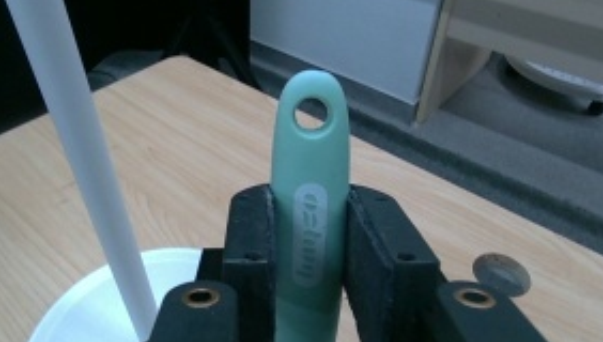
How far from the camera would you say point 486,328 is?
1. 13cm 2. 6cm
2. 6cm
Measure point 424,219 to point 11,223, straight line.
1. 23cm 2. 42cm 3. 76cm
2. 42cm
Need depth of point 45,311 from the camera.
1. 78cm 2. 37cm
2. 37cm
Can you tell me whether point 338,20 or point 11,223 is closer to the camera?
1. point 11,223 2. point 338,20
1. point 11,223
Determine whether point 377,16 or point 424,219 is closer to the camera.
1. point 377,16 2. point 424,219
2. point 424,219
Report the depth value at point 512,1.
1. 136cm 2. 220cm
1. 136cm
